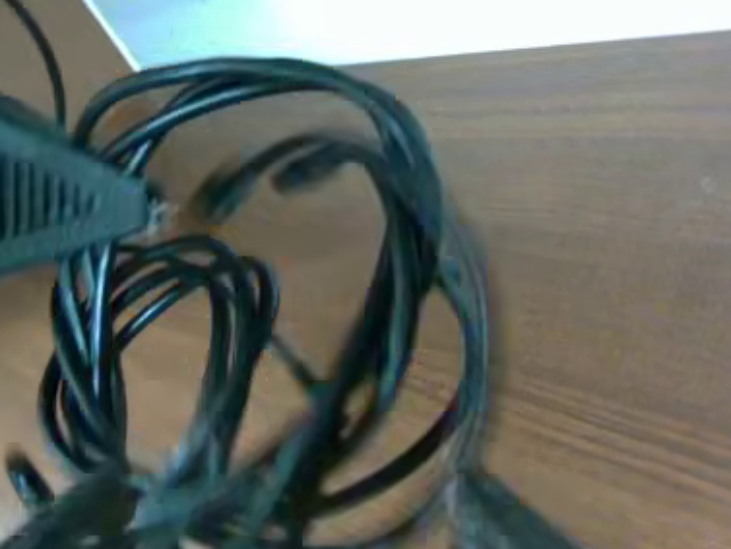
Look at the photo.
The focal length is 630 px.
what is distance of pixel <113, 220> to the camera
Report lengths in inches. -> about 7.4in
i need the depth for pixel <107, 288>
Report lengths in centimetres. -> about 19.8cm
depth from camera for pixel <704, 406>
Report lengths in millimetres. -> about 363mm
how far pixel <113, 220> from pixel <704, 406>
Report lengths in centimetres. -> about 32.6cm
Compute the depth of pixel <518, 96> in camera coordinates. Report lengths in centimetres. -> about 62.2cm
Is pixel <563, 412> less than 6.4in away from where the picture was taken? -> no
